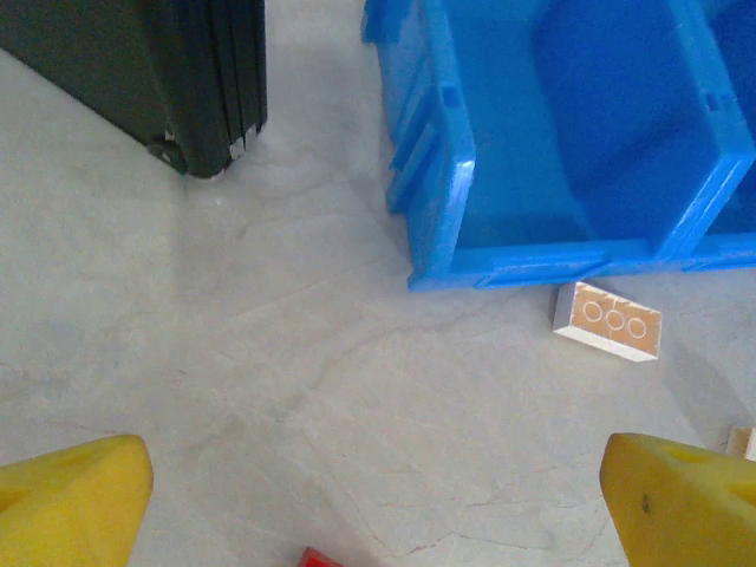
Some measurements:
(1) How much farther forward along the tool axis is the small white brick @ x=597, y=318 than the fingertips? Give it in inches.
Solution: 7.2
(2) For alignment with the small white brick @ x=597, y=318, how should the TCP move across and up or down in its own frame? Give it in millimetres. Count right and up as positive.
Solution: [142, -74]
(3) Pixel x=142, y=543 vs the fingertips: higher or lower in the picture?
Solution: lower
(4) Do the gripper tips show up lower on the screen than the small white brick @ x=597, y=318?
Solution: yes
